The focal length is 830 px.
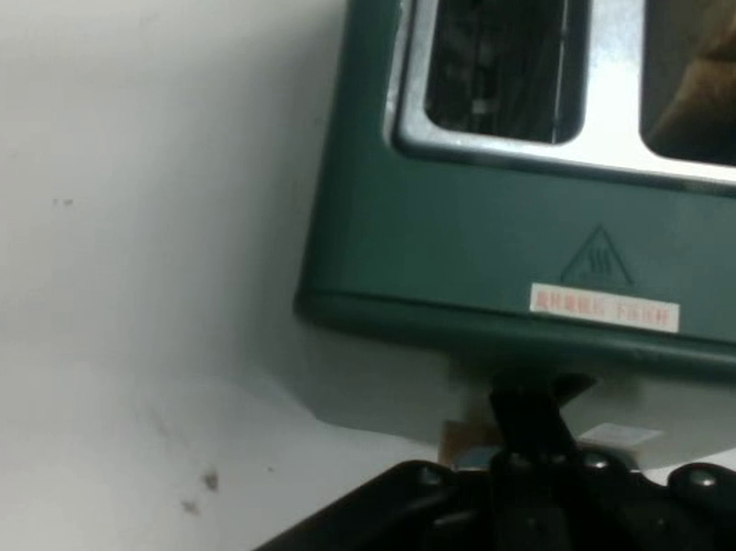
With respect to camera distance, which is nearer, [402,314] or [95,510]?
[402,314]

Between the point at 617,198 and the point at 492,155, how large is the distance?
0.091ft

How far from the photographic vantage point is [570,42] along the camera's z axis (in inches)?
7.52

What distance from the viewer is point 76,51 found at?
381 mm

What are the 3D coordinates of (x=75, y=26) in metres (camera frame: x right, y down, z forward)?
(-0.132, -0.112, 0.385)

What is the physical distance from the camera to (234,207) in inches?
14.11

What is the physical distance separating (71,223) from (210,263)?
0.06m

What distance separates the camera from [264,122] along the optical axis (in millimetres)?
372

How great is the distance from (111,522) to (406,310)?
0.20 metres

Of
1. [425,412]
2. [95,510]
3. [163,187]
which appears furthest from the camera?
[163,187]

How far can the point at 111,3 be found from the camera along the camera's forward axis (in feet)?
1.28

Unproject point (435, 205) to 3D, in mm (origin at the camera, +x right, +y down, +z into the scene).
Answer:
(14, -15, 173)

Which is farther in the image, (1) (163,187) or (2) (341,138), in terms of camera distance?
(1) (163,187)

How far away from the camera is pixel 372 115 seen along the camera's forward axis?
7.03 inches

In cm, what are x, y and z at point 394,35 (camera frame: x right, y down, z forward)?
(0.6, -5.2, 18.2)

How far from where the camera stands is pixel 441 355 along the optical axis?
174 mm

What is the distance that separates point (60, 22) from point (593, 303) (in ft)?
1.02

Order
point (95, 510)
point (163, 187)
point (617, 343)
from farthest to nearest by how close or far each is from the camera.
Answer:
point (163, 187)
point (95, 510)
point (617, 343)

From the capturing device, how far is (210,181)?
362mm

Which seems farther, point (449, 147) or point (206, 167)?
point (206, 167)

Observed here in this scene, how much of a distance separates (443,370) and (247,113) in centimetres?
21.8

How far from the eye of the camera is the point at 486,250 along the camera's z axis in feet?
0.56

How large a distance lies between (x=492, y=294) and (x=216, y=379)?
0.19 metres
